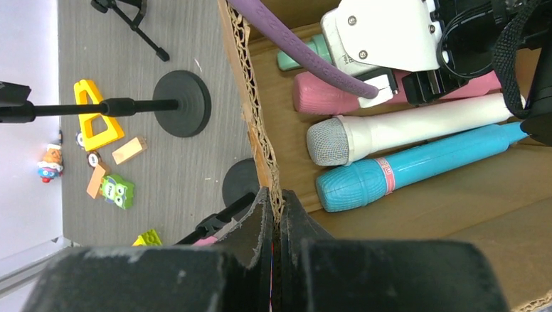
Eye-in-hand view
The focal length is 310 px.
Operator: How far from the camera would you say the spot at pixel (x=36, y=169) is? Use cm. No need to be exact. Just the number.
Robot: 64
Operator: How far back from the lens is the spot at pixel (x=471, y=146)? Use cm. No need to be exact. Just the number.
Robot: 30
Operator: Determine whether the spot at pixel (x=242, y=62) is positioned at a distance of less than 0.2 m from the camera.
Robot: yes
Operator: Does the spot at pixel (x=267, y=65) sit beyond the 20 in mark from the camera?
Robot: no
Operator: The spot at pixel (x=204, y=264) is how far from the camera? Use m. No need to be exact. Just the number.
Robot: 0.03
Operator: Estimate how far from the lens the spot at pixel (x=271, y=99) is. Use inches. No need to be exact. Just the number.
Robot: 11
